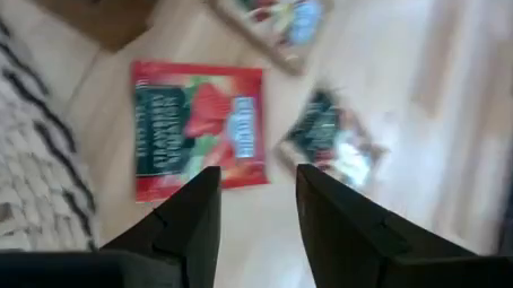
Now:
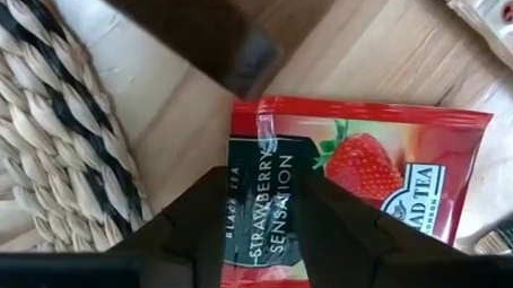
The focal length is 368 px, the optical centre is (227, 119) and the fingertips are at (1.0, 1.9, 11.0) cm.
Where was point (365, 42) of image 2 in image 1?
[192, 36]
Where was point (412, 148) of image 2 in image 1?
[233, 89]
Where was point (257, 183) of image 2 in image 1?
[154, 114]
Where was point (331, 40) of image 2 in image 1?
[172, 35]
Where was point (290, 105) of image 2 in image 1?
[163, 66]
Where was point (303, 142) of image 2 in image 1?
[176, 89]
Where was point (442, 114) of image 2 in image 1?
[241, 70]
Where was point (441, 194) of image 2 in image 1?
[253, 113]
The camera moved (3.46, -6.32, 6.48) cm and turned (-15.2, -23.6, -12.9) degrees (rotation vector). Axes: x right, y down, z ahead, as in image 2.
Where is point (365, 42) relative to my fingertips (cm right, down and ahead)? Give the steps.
Match in image 1: (192, 36)
Lens distortion: small
With the camera's turn undone = (192, 36) rotated by (15.2, 23.6, 12.9) degrees = (388, -74)
Disparity in y = -74 - 42 = -116 px
Pixels from centre = -74 - 119 = -193 px
Depth = (focal length × move down - pixels from centre × move ahead) / disparity = (368 × (-6.32) - (-193) × 6.48) / (-116) = (-2325.76 - (-1250.64)) / (-116) = -1075.12 / (-116) = 9.3 cm
Right of the camera = (x - centre x) × depth / focal length = (365 - 227) × 9.3 / 368 = 3.5 cm
Down from the camera = (y - centre y) × depth / focal length = (42 - 119) × 9.3 / 368 = -1.9 cm
Offset = (right, down, depth) - fingertips = (3.5, -1.9, 9.3) - (1.0, 1.9, 11.0) = (2.5, -3.8, -1.7) cm
Between the fingers? no
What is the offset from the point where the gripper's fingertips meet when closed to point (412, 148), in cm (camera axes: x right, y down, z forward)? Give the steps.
Match in image 1: (233, 89)
Lens distortion: small
With the camera's turn undone = (233, 89) rotated by (15.2, 23.6, 12.9) degrees = (421, -2)
Disparity in y = -2 - 148 = -150 px
Pixels from centre = -2 - 119 = -121 px
Depth = (focal length × move down - pixels from centre × move ahead) / disparity = (368 × (-6.32) - (-121) × 6.48) / (-150) = (-2325.76 - (-784.08)) / (-150) = -1541.68 / (-150) = 10.3 cm
Right of the camera = (x - centre x) × depth / focal length = (412 - 227) × 10.3 / 368 = 5.2 cm
Down from the camera = (y - centre y) × depth / focal length = (148 - 119) × 10.3 / 368 = 0.8 cm
Offset = (right, down, depth) - fingertips = (5.2, 0.8, 10.3) - (1.0, 1.9, 11.0) = (4.2, -1.1, -0.7) cm
Between the fingers? maybe
